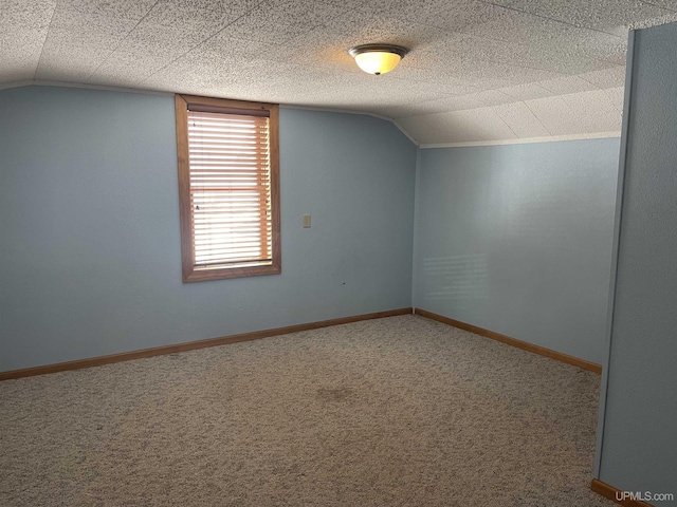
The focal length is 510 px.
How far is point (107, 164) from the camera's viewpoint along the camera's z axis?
12.4 feet

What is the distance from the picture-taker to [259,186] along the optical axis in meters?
4.46

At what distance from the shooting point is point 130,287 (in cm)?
397

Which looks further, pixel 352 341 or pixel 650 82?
pixel 352 341

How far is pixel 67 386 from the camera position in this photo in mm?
3496

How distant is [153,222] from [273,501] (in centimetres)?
247

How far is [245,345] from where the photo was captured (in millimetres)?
4398

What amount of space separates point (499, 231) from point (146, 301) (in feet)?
9.94

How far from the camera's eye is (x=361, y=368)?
153 inches

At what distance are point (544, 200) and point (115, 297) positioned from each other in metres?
3.45

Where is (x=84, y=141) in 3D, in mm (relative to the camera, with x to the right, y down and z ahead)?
(-1829, -810, 3689)

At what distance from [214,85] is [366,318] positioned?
2725mm

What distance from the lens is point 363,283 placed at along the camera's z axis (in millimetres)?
5156

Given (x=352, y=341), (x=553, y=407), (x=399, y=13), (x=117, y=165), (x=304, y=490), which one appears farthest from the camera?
(x=352, y=341)

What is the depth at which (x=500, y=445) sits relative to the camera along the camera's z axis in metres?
2.77

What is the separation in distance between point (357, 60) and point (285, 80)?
917 millimetres

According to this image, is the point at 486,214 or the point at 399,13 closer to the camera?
the point at 399,13

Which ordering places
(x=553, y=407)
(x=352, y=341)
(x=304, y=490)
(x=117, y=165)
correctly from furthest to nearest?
(x=352, y=341) > (x=117, y=165) > (x=553, y=407) > (x=304, y=490)

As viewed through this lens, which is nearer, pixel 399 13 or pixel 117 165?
pixel 399 13

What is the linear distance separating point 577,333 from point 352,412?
6.48 feet

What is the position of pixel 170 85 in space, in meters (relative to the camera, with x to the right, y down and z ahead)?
(-1.17, -1.18, 3.58)

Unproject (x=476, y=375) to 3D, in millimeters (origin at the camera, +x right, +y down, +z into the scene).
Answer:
(1011, 895, 3760)

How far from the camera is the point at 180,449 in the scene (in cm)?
271
